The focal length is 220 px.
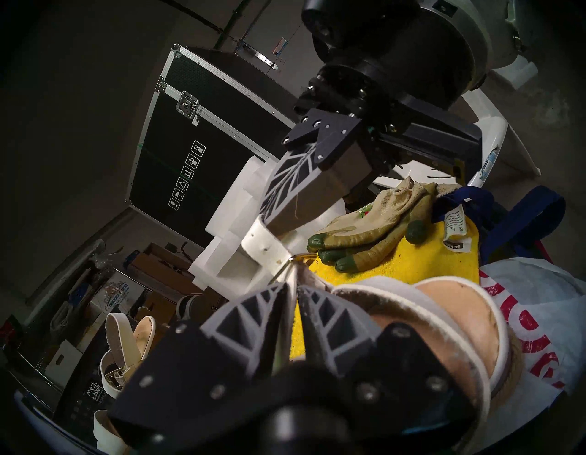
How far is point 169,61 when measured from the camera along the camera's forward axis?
35.16 inches

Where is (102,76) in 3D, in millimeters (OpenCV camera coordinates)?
(-1989, -1557, 1824)

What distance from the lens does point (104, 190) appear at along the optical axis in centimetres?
270.4

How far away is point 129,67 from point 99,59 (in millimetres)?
440

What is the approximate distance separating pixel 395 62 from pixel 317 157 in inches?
2.41

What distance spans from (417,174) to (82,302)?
2.568m

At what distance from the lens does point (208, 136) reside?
108.3 centimetres

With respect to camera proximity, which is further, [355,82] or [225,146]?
[225,146]

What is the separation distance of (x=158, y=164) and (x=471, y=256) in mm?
1446

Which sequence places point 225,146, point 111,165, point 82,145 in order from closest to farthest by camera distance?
1. point 225,146
2. point 82,145
3. point 111,165

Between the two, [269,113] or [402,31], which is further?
[269,113]

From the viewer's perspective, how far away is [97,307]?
5.262 feet

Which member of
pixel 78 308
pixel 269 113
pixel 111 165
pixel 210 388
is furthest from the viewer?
pixel 111 165

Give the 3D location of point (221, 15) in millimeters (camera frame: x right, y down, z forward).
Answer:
(-830, -2466, 2165)

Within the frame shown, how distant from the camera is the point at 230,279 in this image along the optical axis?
117.7 cm

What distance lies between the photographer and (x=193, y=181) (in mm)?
1245

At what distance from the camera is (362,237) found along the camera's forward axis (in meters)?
0.254

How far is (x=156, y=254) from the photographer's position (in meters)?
2.788

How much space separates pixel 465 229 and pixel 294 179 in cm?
14.3

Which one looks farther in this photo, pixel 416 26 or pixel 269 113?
pixel 269 113

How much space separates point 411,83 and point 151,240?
3.345m

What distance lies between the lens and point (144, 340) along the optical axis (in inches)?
10.65

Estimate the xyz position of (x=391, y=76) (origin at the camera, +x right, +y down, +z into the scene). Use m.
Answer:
(0.048, -0.072, 0.097)
